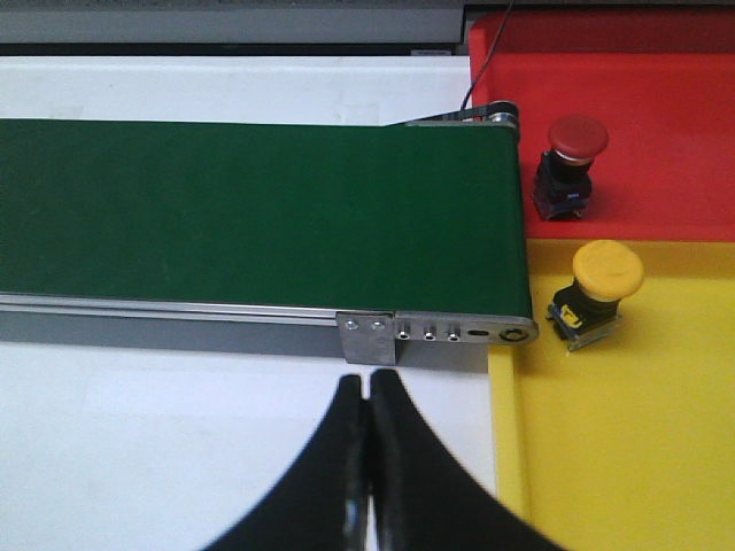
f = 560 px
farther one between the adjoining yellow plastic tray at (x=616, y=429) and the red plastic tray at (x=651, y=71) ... red plastic tray
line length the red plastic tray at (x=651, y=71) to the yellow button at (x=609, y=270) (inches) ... 11.6
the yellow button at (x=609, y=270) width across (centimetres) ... 3.6
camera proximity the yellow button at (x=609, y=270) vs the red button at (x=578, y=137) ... yellow button
